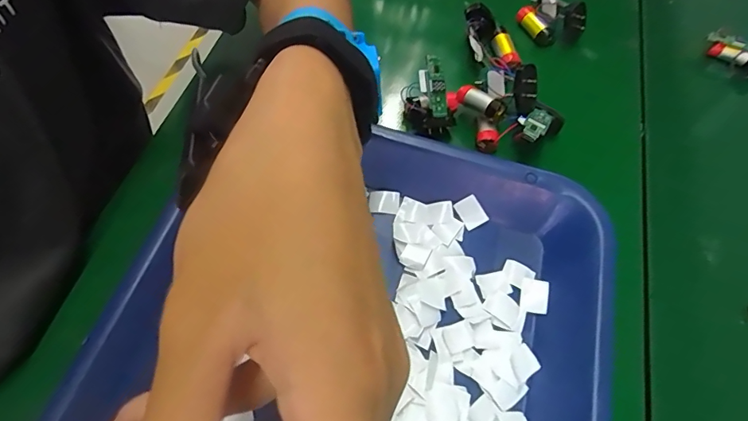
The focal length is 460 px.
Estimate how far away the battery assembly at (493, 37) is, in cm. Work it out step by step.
Edge pixels: (474, 2), (506, 71)
Real span: about 6.2 cm
Span in pixels = sqrt((506 - 474)^2 + (71 - 2)^2) = 76 px
Distance = focal length * real span / span in pixels = 460 * 6.2 / 76 = 37.5 cm
